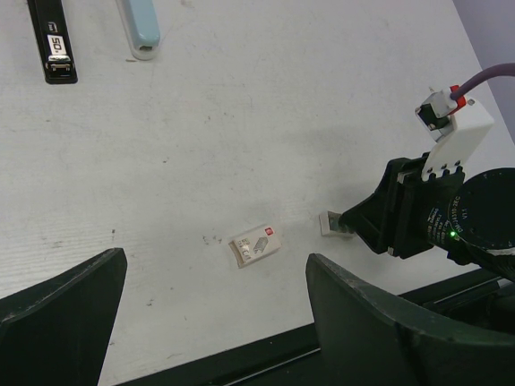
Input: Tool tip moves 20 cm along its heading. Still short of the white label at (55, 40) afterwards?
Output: yes
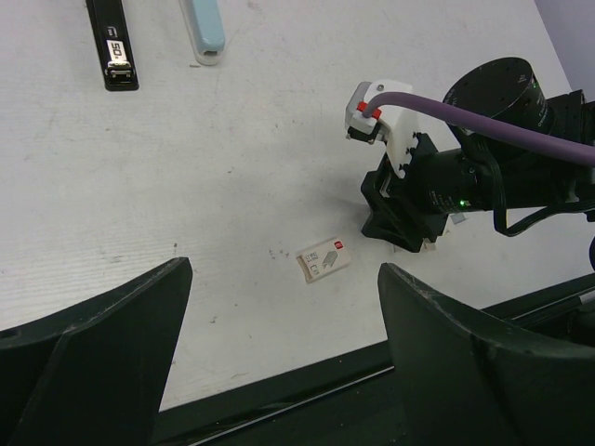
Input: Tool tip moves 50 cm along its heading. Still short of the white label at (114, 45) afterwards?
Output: no
